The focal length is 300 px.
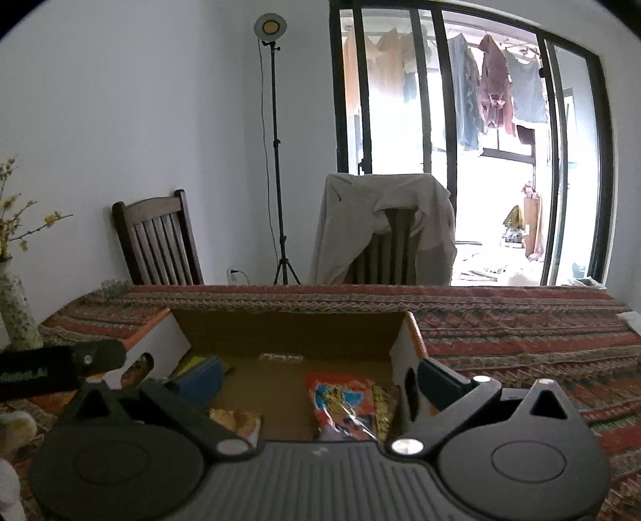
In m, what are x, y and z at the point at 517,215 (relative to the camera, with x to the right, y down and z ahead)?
(2.517, -0.958, 3.169)

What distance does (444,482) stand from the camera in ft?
0.144

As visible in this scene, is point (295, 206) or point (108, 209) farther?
point (295, 206)

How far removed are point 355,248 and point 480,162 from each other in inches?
114.32

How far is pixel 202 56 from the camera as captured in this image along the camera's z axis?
3.457 ft

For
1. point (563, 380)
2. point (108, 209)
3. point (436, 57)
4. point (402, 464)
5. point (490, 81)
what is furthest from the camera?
point (490, 81)

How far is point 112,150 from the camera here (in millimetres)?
687

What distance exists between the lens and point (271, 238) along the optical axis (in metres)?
1.856

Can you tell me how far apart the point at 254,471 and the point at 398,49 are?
2.709 metres

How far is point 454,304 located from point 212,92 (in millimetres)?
1508

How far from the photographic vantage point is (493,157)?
2963mm

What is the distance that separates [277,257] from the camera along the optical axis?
6.158 ft

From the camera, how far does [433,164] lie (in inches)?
70.65

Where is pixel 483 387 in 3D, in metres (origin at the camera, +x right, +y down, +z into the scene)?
(0.051, 0.031, 0.080)

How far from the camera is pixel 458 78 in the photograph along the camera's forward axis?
1.806 metres

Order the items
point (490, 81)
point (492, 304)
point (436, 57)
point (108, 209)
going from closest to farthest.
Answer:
point (492, 304), point (108, 209), point (436, 57), point (490, 81)

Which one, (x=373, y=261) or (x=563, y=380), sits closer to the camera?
(x=563, y=380)

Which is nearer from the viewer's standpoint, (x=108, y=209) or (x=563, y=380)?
(x=563, y=380)

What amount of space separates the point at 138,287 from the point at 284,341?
0.530 m

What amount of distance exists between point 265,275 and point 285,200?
1.670 ft

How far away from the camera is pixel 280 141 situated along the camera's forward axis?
1.529 meters

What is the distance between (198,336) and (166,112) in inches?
40.48

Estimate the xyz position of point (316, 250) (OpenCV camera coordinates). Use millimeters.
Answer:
(-24, -157, 1216)
